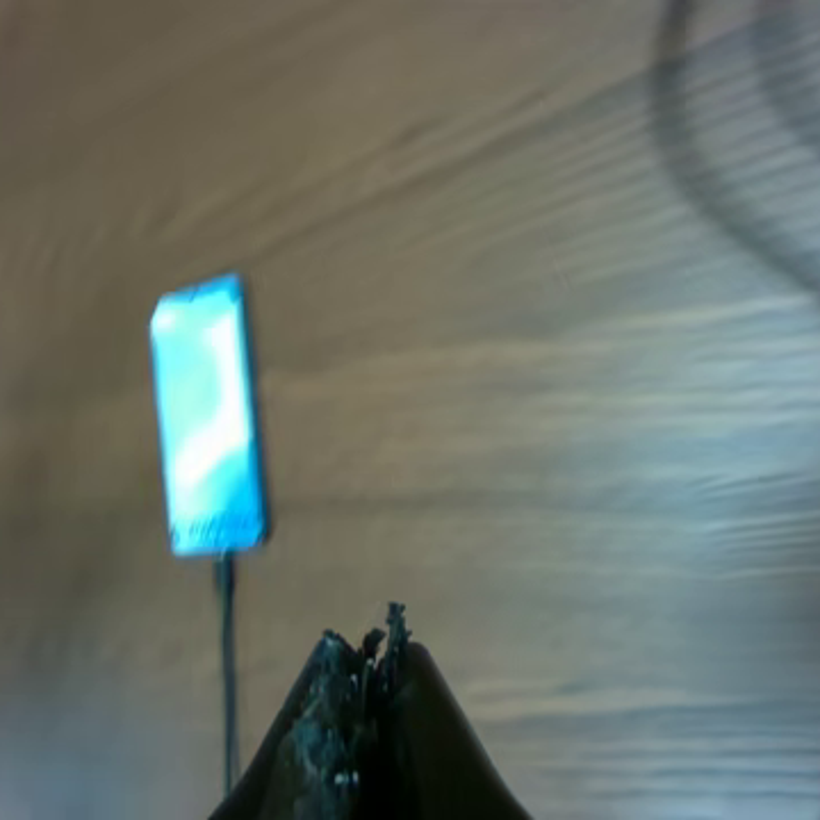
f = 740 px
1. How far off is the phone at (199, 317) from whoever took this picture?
45.3cm
